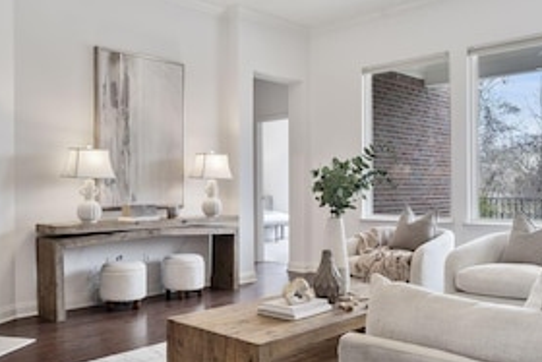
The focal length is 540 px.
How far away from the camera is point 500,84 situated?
562 centimetres

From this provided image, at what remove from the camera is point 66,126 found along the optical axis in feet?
15.9

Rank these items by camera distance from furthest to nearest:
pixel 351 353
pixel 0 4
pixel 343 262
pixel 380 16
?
pixel 380 16, pixel 0 4, pixel 343 262, pixel 351 353

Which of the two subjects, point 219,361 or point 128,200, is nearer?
point 219,361

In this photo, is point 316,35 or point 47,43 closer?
point 47,43

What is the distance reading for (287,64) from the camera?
6.78m

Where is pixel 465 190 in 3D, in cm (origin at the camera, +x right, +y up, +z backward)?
(200, -11, -568)

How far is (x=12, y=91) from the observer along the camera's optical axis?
4.43m

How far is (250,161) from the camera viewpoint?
20.7ft

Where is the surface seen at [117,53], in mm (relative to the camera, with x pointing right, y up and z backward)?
(-1479, 1214, -5183)

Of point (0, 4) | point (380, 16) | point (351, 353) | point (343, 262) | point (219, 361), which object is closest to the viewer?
point (351, 353)

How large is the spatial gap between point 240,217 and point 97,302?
72.1 inches

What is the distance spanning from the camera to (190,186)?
5.89 meters

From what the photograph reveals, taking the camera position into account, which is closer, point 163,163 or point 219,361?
point 219,361

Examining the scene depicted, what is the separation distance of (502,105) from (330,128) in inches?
79.1

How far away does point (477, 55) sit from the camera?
18.8 feet

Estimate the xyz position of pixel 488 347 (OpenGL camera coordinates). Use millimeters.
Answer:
(537, -414, -1351)

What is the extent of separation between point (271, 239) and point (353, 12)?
4529mm

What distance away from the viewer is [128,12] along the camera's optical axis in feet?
17.6

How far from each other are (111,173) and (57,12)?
1.51 meters

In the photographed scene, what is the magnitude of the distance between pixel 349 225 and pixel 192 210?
78.0 inches

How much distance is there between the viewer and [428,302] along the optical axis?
1518 mm

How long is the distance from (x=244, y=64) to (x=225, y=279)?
2.44 meters
